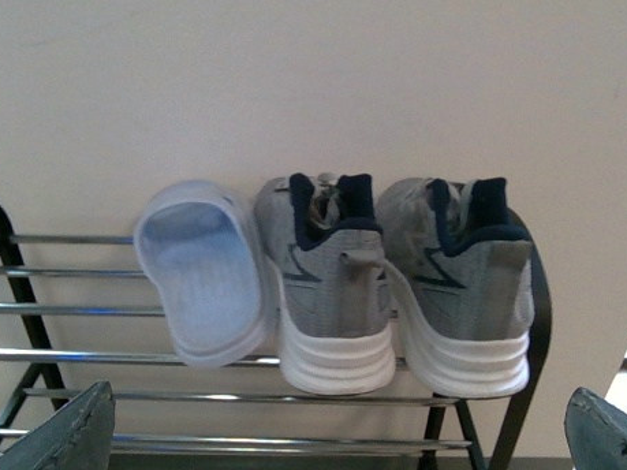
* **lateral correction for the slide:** Left.
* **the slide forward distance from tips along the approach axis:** 294 mm.
